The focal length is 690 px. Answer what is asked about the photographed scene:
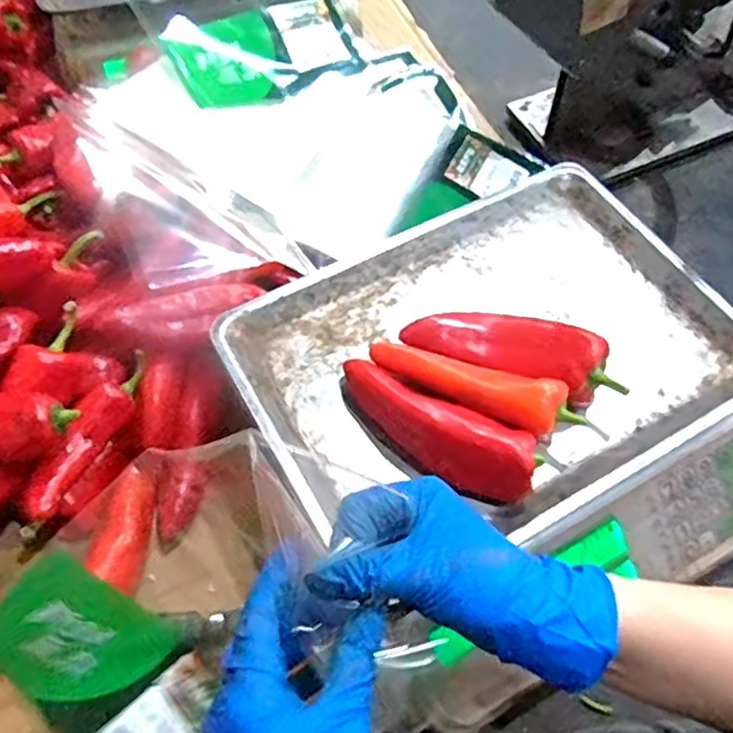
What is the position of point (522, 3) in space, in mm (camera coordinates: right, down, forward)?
(126, -294, 560)

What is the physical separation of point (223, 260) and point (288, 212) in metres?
0.130

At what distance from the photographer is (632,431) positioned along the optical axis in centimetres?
46.9

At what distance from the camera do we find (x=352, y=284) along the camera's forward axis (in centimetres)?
52.7

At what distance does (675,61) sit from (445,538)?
628mm

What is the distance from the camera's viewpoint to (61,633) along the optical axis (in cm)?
46.1

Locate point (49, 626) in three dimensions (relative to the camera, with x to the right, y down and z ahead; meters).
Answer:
(-0.211, 0.173, 0.459)

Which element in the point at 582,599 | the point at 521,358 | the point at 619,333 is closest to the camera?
the point at 582,599

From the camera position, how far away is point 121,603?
471 millimetres

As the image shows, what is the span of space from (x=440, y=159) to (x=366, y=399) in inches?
13.34

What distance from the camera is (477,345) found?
1.552 ft

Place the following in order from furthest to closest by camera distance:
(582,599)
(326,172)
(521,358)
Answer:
1. (326,172)
2. (521,358)
3. (582,599)

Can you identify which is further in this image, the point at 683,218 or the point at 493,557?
the point at 683,218

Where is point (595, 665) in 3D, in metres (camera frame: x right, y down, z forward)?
(0.104, 0.135, 0.313)

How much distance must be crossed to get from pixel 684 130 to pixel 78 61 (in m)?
0.674

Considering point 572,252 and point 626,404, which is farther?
point 572,252

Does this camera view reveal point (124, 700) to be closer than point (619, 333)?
Yes

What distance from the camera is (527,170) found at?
70.7 cm

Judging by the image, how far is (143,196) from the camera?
575 millimetres

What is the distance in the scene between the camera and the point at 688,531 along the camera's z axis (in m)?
0.498

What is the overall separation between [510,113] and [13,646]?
0.715 m

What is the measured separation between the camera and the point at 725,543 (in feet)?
1.681

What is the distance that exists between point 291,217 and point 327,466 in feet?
1.056
